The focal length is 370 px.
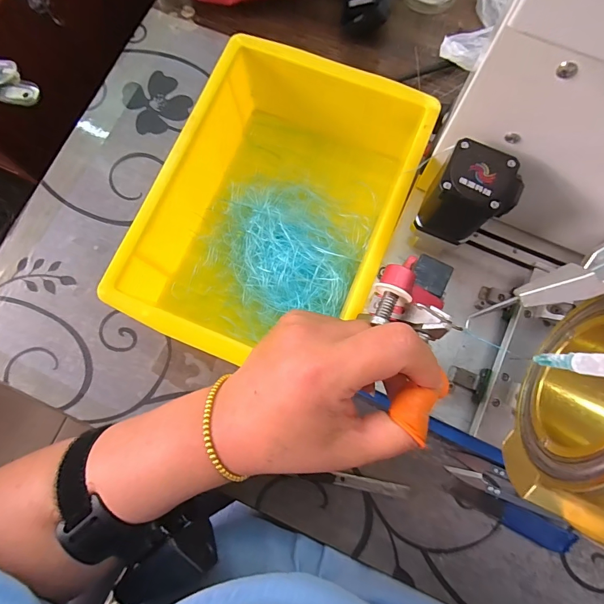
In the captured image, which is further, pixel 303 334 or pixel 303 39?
pixel 303 39

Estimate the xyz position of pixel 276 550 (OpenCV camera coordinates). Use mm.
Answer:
(-20, 199, 293)

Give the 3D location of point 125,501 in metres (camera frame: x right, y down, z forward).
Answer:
(-0.099, 0.112, 0.206)

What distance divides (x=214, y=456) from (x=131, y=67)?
0.398 m

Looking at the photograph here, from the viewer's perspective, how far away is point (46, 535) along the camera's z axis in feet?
0.700

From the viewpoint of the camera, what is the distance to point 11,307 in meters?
0.329

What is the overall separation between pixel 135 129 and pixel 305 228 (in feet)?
0.685

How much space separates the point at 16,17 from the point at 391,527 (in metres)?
0.588

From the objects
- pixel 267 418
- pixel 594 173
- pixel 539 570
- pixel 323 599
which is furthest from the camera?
pixel 539 570

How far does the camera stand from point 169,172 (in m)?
0.275

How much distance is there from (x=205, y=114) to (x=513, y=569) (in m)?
0.429

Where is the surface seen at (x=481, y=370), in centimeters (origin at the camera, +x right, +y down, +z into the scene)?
(14.2, 5.4, 28.9)

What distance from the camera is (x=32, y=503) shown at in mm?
217

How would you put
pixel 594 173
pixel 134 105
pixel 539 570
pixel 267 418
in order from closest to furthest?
pixel 267 418 → pixel 594 173 → pixel 539 570 → pixel 134 105

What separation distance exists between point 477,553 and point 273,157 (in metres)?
0.384

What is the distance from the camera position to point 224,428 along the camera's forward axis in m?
0.197

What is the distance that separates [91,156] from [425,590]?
0.479 m

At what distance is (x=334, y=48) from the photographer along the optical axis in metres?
0.401

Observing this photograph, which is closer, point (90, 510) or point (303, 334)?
point (303, 334)

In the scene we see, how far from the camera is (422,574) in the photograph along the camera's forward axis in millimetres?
284

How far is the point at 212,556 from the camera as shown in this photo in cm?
23.2

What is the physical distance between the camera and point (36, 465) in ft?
0.767

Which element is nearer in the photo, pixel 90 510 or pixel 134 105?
pixel 90 510
